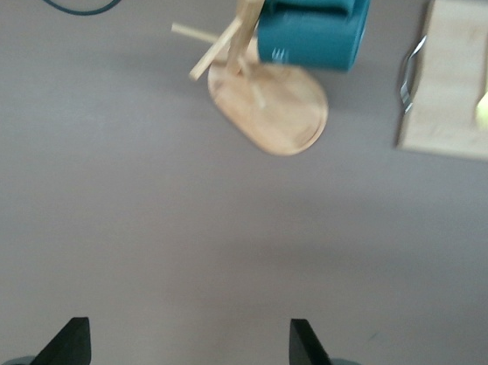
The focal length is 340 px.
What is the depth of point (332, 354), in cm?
65.9
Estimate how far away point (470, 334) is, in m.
0.655
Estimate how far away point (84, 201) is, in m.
0.603
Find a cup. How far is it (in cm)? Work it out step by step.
Location: (309, 37)
Edges: (257, 34), (363, 34)
Size in pixels = 363 - 257 = 106 px
Physical size ≈ 10.2 cm
Distance from the camera = focal length * physical size / size in pixels = 340 * 10.2 / 106 = 32.7 cm
